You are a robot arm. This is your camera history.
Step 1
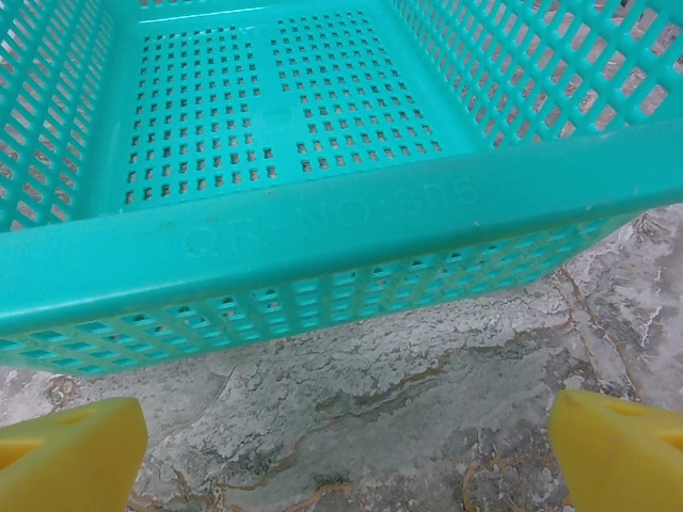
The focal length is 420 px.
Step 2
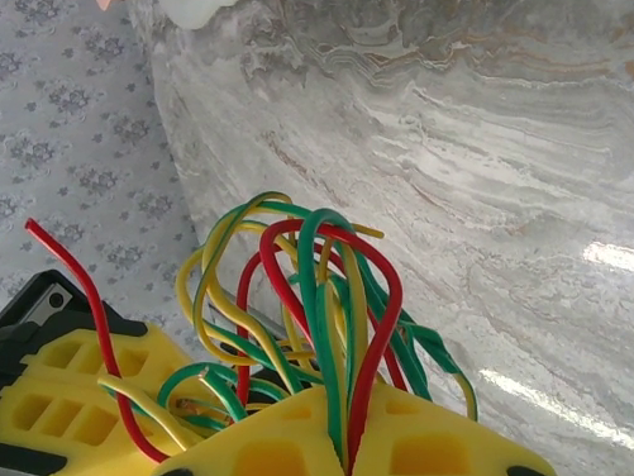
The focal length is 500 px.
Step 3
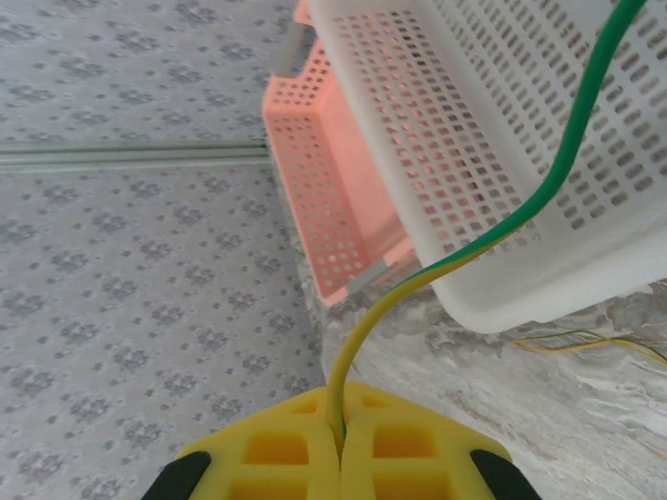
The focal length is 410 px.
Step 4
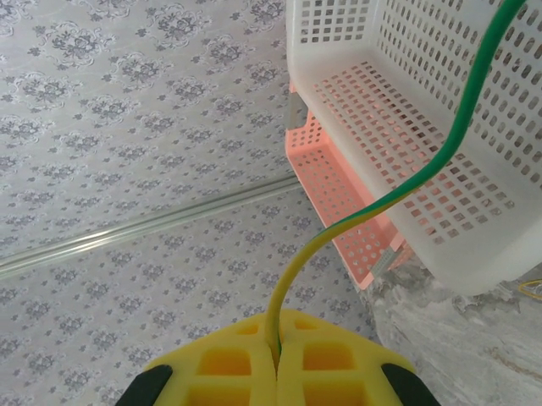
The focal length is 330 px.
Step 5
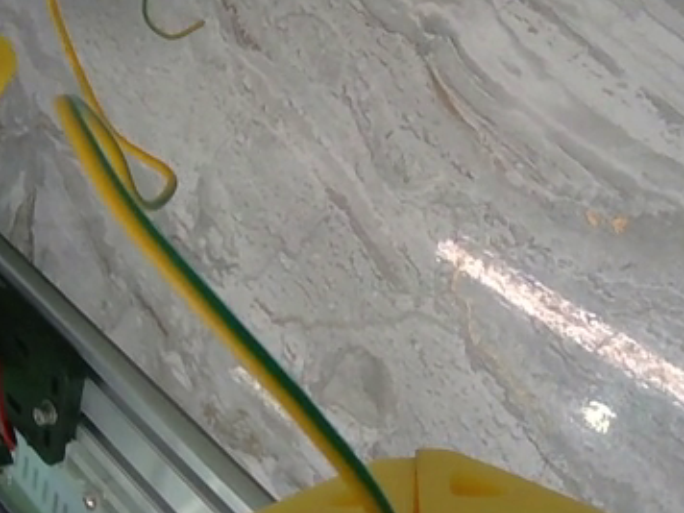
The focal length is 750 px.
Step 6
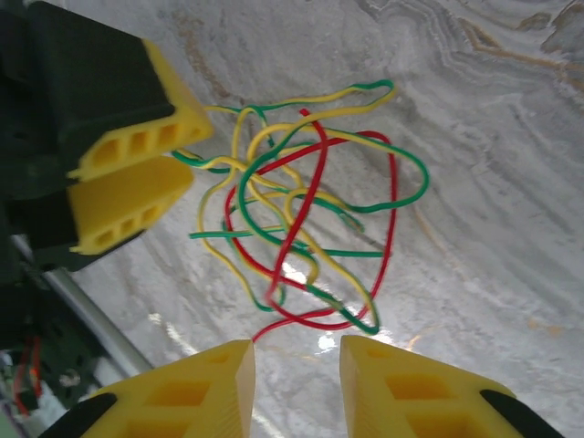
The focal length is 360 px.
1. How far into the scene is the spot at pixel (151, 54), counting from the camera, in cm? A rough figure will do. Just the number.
13
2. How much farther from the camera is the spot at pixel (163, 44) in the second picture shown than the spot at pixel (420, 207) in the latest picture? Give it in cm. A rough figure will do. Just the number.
40
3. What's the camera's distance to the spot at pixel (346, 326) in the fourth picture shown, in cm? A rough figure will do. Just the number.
76
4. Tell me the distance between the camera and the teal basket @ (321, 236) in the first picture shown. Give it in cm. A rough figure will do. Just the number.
8
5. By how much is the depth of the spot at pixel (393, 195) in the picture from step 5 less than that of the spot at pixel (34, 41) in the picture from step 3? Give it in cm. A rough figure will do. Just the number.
24
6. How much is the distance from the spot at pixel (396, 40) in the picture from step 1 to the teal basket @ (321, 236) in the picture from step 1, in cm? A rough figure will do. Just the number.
27
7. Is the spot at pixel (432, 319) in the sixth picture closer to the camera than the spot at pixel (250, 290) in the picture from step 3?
Yes.
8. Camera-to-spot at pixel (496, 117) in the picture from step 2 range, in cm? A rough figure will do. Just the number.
22
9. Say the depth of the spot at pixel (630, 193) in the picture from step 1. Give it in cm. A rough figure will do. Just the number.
9
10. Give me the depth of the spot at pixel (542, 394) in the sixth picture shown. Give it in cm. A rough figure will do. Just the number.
14
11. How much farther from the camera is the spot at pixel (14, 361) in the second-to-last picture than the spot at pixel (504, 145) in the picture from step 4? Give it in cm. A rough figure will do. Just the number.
14
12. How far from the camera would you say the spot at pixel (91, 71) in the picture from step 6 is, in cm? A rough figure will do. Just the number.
11
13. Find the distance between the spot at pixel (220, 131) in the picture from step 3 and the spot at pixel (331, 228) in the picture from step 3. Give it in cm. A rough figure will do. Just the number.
38
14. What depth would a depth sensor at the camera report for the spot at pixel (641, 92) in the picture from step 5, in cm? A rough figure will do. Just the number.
18
